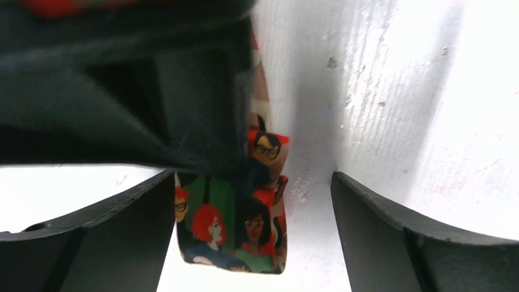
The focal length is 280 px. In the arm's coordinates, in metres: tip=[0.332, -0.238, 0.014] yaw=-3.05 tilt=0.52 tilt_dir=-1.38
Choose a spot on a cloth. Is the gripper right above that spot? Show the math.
Cloth: pixel (230, 212)
Spot straight below the gripper: (255, 176)
Gap right in the picture: about -0.006 m
Gap up in the picture: about 0.006 m, ignoring height (the point only appears below the landing spot because of the viewpoint)
Picture right, in the arm's axes = (cos(yaw), sin(yaw)) = (cos(-3.05), sin(-3.05)) = (-0.996, -0.091)
Picture up, in the arm's axes = (-sin(yaw), cos(yaw)) = (0.091, -0.996)
Move = gap right * picture right + gap up * picture up = -0.006 * (-0.996, -0.091) + 0.006 * (0.091, -0.996) = (0.007, -0.005) m
New position = tip + move = (0.332, -0.238) + (0.007, -0.005) = (0.339, -0.243) m
Distance to move = sqrt(0.007^2 + (-0.005)^2) = 0.009 m
Lined up (within 0.02 m)? 0.009 < 0.02, so yes
